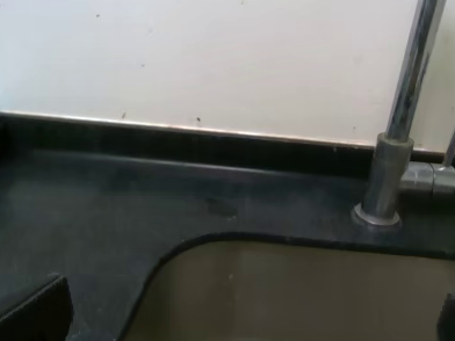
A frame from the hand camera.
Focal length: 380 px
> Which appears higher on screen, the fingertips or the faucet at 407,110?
the faucet at 407,110
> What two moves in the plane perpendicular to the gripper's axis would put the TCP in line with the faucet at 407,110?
5.7 inches to the right and 1.9 inches down
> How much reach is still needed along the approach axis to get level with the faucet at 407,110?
about 11.4 inches
